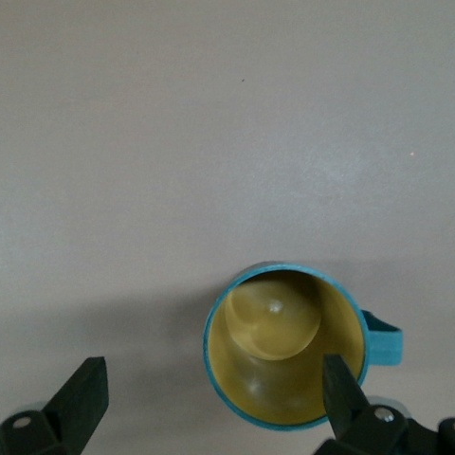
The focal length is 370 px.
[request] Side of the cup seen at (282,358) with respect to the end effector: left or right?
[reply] right
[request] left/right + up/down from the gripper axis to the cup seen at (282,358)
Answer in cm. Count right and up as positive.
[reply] [4.3, -4.6]
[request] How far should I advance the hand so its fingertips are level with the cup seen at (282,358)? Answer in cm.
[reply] 9.7
